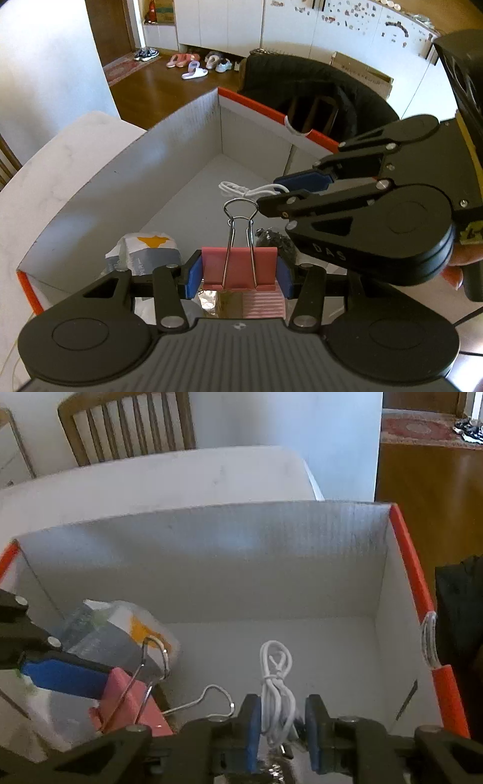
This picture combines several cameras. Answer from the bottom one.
For this image, is the camera closer to the white table at (142, 485) or not, when compared with the tissue pack at (117, 629)? Answer yes or no.
no
For this image, is the camera closer to the wooden chair at (127, 415) or not, when compared with the pink clip at (127, 700)? Answer yes or no.
no
For this image, is the camera closer to the box at (412, 565) or not, when compared with the spot at (9, 747)? Answer yes or no.
yes
For this image, is the camera closer to the spot at (107, 656) or not, when compared with the spot at (127, 565)? Answer yes or no.
yes
Please report the distance between the lens and the spot at (276, 392). (Unit: cm)
105.8 cm
Give me the range from the camera to the spot at (375, 409). (Unit: cm)
106.1 cm
How far does the spot at (45, 428) lie from the point of view of this shot? (Unit: cm)
114.3 cm
